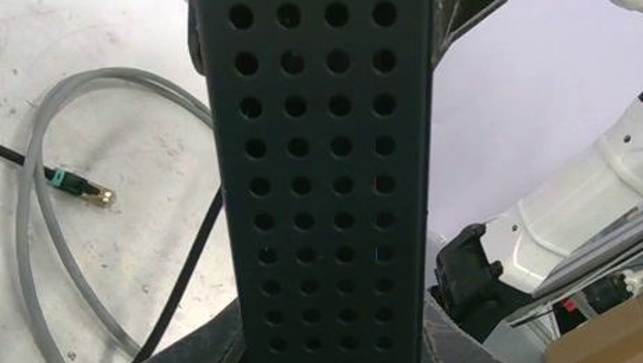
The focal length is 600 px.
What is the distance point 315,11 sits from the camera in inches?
2.84

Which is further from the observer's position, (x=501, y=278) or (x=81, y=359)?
(x=501, y=278)

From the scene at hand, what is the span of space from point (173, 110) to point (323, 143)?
1.697 feet

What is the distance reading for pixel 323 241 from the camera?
0.278 feet

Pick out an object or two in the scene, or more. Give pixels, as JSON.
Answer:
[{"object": "coiled cable", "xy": [24, 241]}]

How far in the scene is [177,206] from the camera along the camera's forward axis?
0.495m

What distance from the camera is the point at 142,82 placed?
562 mm

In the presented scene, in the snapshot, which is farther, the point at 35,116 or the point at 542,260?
the point at 542,260

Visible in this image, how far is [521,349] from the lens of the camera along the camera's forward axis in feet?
2.897

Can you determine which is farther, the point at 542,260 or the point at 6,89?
the point at 542,260

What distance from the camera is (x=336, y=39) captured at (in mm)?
74

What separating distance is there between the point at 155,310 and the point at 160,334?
20mm

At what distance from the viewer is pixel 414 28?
73 mm

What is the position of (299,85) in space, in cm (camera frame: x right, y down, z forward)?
(-0.3, -1.2, 7.6)

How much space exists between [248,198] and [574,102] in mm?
784

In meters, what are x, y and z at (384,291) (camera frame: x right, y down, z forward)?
(0.009, 0.016, 0.087)

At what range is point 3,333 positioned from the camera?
1.070 ft

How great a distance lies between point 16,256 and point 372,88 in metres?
0.343
